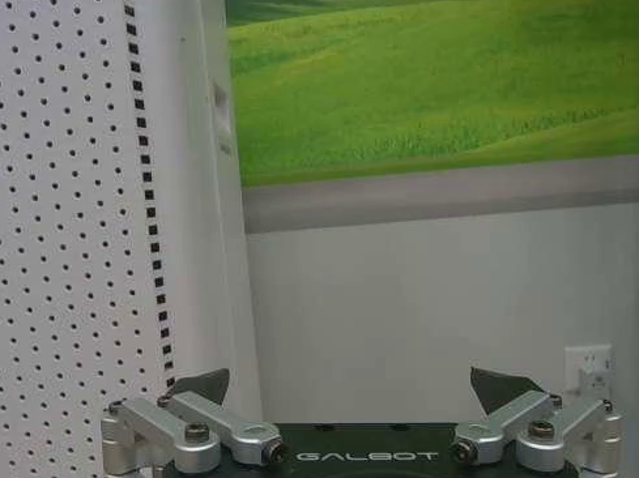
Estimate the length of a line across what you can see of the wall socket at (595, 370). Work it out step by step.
Physical size ≈ 8.0 cm
Edges: (565, 370), (612, 370)
Apparent size = 612 − 565 = 47 px
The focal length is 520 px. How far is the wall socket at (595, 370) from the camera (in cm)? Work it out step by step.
Depth = focal length × physical size / apparent size = 520 × 8.0 / 47 = 88.5 cm
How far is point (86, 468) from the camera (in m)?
0.427
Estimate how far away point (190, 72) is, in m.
0.457
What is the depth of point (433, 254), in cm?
93.9
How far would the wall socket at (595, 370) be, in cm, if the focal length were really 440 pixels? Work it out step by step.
Depth = focal length × physical size / apparent size = 440 × 8.0 / 47 = 74.9 cm
